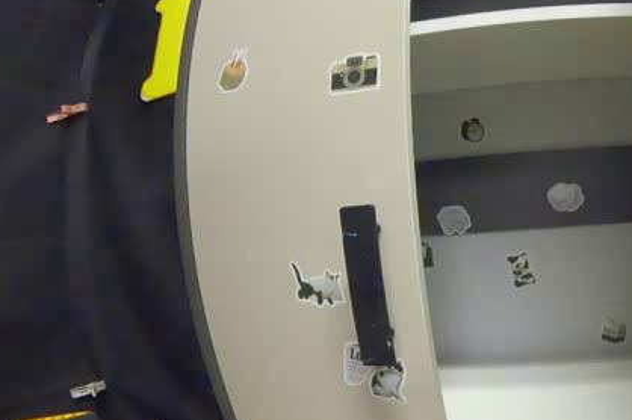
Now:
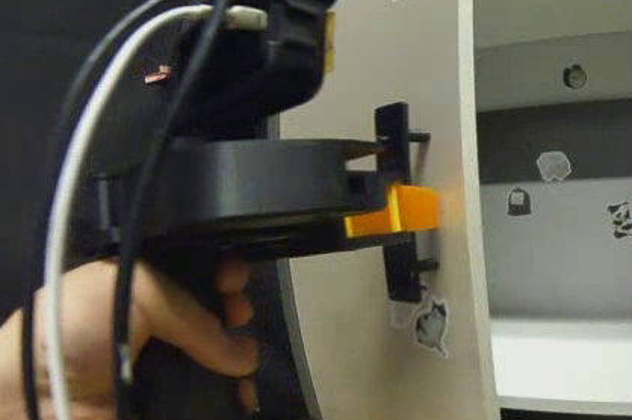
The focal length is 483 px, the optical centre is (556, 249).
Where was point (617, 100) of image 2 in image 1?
[515, 153]
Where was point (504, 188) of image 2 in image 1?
hidden
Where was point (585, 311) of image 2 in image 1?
[492, 354]
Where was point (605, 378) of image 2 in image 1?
out of view
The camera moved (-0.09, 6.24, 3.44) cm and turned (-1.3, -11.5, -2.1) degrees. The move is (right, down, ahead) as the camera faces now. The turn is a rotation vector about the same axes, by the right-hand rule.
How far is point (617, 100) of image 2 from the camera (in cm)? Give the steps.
In image 1: (515, 153)
Lens distortion: too large to triangulate
Depth by eye ≈ 63.2 cm
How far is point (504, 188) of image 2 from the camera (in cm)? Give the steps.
In image 1: hidden, so can't triangulate
Depth by eye ≈ 69.4 cm
